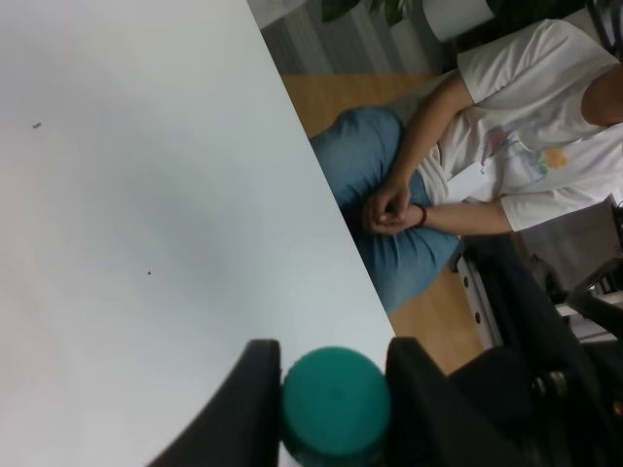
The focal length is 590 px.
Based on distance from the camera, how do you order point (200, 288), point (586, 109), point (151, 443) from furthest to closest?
point (586, 109) > point (200, 288) > point (151, 443)

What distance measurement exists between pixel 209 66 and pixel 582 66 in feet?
2.725

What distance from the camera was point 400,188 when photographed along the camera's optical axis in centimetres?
112.0

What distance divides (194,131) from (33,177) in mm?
162

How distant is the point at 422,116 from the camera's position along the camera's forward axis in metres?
1.180

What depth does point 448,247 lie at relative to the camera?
1.219 meters

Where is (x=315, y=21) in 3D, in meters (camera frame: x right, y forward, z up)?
(-0.006, 2.111, 0.766)

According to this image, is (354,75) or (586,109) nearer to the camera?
(586,109)

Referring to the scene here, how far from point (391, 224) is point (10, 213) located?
0.822m

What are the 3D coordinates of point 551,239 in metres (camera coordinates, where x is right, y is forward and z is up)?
(1.225, 3.116, -0.013)

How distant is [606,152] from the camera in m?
1.129

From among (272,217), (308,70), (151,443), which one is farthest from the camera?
(308,70)

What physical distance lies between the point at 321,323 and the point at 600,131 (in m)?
0.825

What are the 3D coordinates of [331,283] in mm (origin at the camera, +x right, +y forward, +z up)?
(14, 594, -47)

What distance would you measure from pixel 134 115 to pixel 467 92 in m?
0.879

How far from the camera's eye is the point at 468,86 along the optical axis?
3.886ft

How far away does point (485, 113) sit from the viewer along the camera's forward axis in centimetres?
118.6

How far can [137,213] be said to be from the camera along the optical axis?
42.2 centimetres

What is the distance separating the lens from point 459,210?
1.201 metres

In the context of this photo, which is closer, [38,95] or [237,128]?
[38,95]

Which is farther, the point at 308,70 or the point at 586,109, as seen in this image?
the point at 308,70

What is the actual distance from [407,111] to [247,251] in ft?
2.704

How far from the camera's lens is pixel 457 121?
1.206 meters
